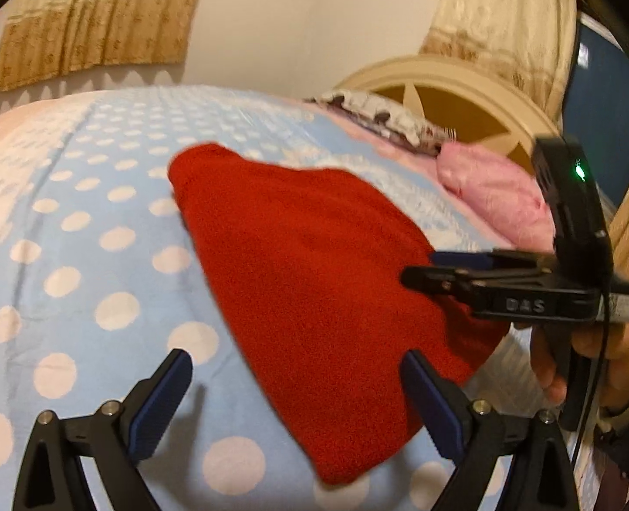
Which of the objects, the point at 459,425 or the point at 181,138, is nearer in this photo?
the point at 459,425

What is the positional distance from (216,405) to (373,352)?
8.6cm

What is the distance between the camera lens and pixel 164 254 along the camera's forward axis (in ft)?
0.597

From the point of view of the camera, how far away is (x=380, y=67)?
1254 millimetres

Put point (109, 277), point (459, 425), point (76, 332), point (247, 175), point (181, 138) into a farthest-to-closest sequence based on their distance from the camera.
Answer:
point (181, 138) > point (247, 175) > point (109, 277) > point (76, 332) > point (459, 425)

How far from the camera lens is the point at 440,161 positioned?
0.658 m

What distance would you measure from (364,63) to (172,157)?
5.242ft

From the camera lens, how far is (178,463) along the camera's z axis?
84 millimetres

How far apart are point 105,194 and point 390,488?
33.8 centimetres

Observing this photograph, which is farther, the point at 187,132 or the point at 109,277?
the point at 187,132

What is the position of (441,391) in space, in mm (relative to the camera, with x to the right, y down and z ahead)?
(46, 46, 77)

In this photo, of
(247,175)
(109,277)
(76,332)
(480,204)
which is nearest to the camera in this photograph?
(76,332)

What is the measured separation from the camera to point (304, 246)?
16.6 centimetres

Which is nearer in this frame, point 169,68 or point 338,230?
point 338,230

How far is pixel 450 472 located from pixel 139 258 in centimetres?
26.9

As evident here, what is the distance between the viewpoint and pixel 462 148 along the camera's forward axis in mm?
627

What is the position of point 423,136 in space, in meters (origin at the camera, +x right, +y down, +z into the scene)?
(0.432, -0.474, 0.916)

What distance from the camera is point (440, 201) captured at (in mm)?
545

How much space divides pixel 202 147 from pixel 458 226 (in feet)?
1.497

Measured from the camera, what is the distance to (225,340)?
14.9cm

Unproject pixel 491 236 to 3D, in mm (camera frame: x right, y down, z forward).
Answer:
(409, -52, 519)

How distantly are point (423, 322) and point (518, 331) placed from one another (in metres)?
0.200

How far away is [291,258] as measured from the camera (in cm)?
15.1
